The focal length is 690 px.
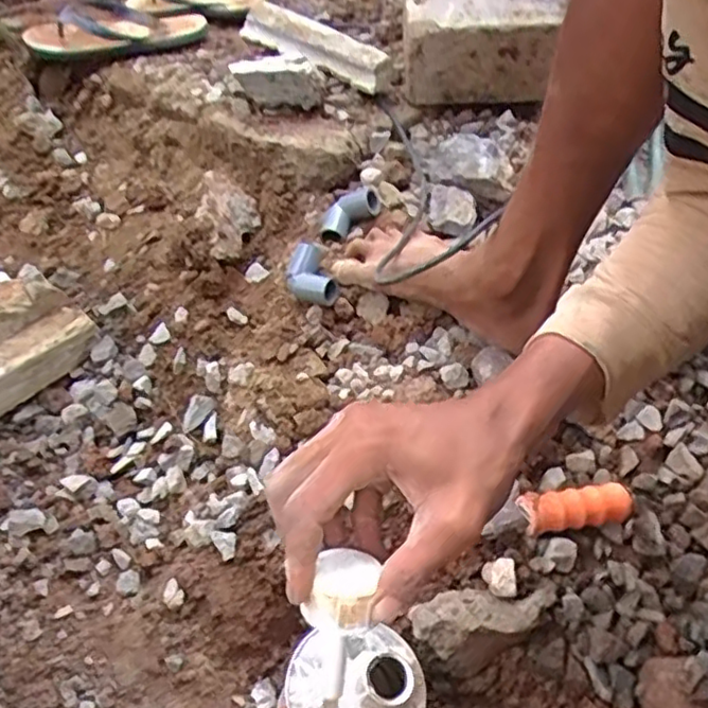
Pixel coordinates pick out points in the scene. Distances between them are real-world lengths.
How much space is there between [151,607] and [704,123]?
552 millimetres

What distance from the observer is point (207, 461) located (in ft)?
2.185

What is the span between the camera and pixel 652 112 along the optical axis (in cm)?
47.1

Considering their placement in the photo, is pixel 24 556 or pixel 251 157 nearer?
pixel 24 556

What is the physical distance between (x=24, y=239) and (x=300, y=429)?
0.550 m

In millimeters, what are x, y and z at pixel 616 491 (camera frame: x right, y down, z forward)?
(228, 119, 599)

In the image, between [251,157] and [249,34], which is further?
[249,34]

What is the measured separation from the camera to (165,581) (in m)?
0.611

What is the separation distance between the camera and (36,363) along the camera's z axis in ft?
2.323

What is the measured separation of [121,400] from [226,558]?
228 millimetres

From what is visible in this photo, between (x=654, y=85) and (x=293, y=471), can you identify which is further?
(x=654, y=85)

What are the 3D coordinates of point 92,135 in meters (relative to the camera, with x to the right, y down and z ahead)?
(-0.398, -0.333, 1.052)

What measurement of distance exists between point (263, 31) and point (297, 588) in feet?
3.030

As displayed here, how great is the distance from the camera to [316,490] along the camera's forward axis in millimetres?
330

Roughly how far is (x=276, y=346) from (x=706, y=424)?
16.36 inches

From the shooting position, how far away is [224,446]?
0.664 metres

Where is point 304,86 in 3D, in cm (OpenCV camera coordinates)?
(-5.9, -32.2, 83.2)

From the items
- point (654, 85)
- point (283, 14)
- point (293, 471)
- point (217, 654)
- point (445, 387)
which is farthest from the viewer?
point (283, 14)

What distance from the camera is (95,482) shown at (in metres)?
0.687

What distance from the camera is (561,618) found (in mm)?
535

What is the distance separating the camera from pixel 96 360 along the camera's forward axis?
0.746 m

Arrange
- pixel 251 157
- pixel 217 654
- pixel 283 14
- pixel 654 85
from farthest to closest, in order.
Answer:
1. pixel 283 14
2. pixel 251 157
3. pixel 217 654
4. pixel 654 85

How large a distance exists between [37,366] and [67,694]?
315mm
